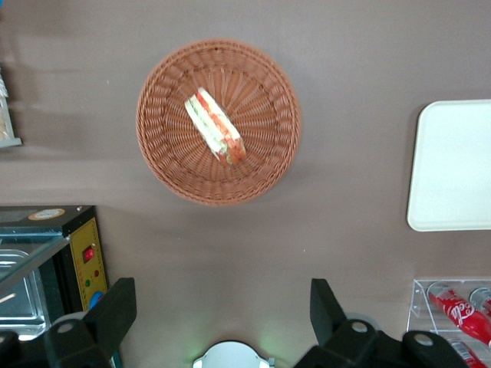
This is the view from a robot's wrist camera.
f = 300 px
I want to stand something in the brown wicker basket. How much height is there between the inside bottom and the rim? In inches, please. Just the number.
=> 1.7
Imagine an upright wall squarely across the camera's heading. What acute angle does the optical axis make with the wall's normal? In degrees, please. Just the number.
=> 75
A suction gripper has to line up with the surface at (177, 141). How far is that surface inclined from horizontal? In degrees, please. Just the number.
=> 3
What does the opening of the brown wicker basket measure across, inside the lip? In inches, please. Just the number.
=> 10.8
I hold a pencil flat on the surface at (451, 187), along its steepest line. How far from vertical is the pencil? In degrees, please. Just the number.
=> 90
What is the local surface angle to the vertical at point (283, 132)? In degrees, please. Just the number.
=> 37
